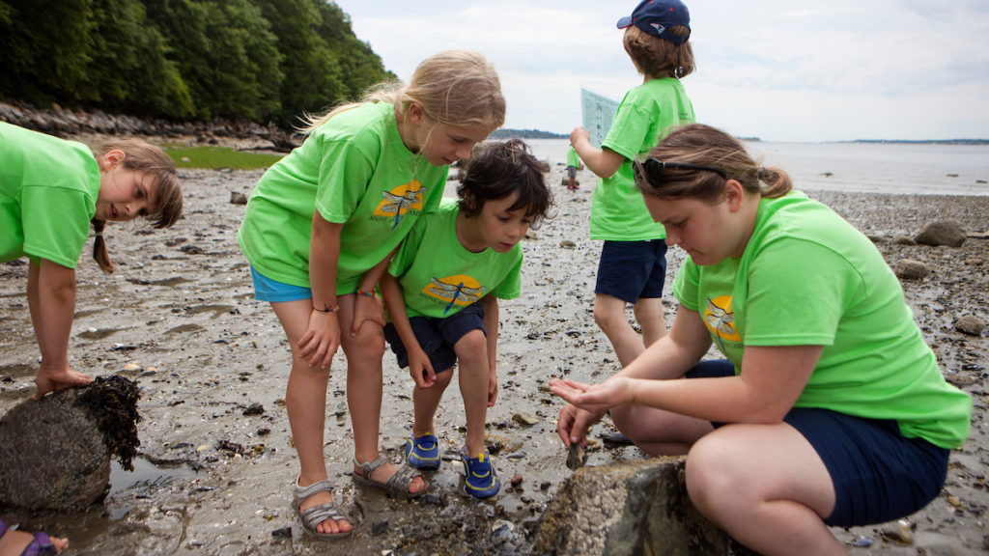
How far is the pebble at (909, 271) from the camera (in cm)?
710.2
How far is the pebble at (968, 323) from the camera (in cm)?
504.7
